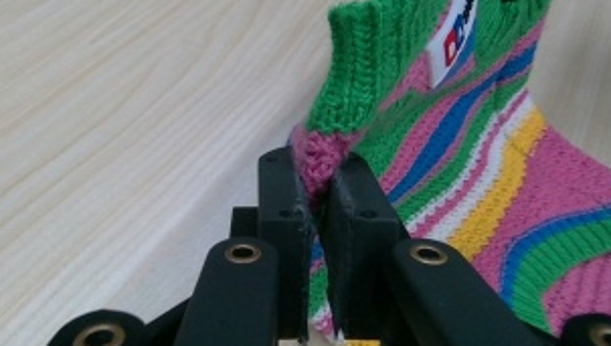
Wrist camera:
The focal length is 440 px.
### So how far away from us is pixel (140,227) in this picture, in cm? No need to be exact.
20 centimetres.

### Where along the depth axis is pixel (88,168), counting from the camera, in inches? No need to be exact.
9 inches.

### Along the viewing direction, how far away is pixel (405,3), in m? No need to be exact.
0.09 metres.

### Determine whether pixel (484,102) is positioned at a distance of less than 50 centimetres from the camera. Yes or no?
Yes.

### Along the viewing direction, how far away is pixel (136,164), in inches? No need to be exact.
9 inches.

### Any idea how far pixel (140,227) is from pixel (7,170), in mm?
79 millimetres.

